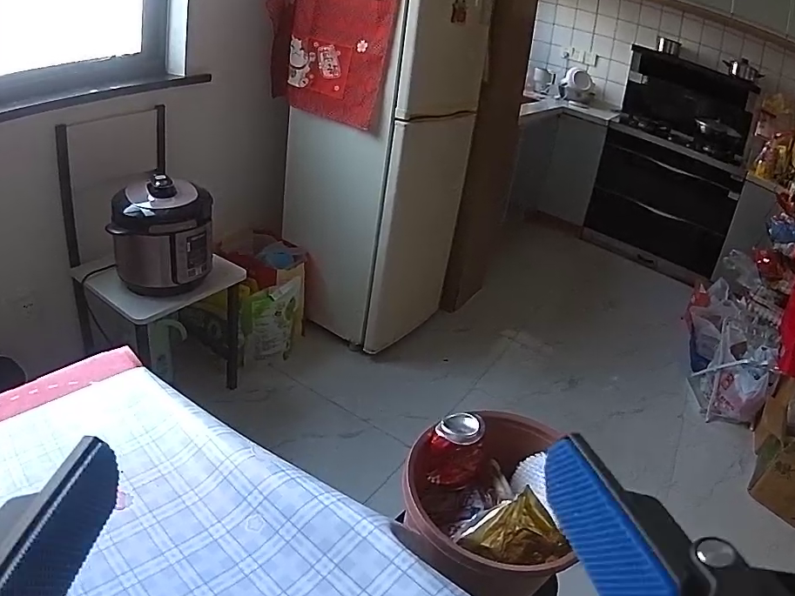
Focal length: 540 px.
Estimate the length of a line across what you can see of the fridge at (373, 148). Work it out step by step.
Physical span ~ 64.2 cm
Endpoints: (289, 133), (466, 166)
Span in pixels = sqrt((466 - 289)**2 + (166 - 133)**2) = 180 px
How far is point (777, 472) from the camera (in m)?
1.30
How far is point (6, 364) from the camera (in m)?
1.30
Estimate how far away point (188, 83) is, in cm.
155.0
